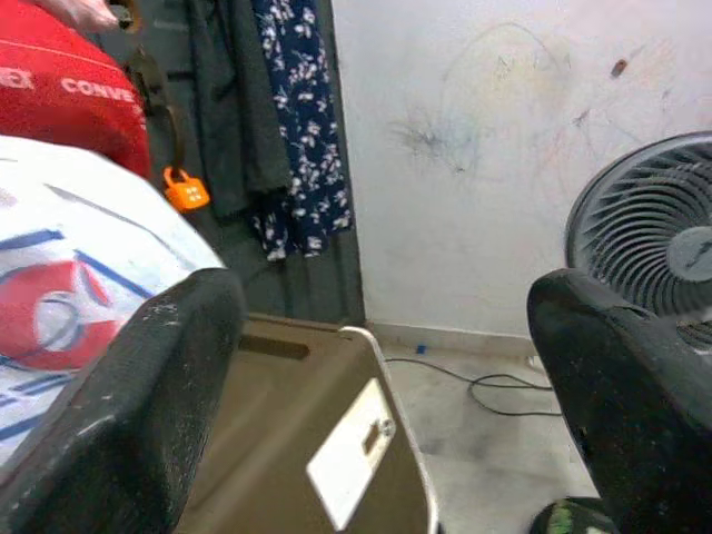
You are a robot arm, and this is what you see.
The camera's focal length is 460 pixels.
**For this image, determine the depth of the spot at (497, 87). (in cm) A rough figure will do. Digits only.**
119

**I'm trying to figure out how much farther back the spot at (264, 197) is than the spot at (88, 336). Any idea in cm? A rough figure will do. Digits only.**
72

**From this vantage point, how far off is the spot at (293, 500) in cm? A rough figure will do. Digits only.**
26

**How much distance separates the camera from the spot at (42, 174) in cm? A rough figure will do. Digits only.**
28

